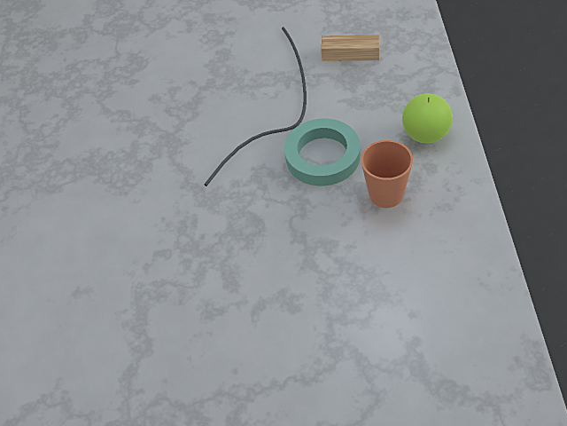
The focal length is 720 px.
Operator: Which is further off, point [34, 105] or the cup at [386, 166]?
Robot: point [34, 105]
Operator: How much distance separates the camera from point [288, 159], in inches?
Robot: around 43 inches
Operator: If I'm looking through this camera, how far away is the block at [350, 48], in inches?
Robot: around 48 inches
